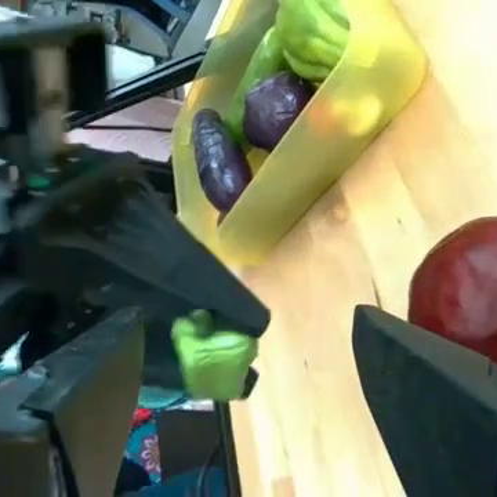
Up/down to aim the gripper at the yellow basket at x=370, y=87 (camera frame): Up.
estimated depth of the yellow basket at x=370, y=87: 26.4 cm.
the yellow basket at x=370, y=87 sideways correction: Right by 8.3 cm.
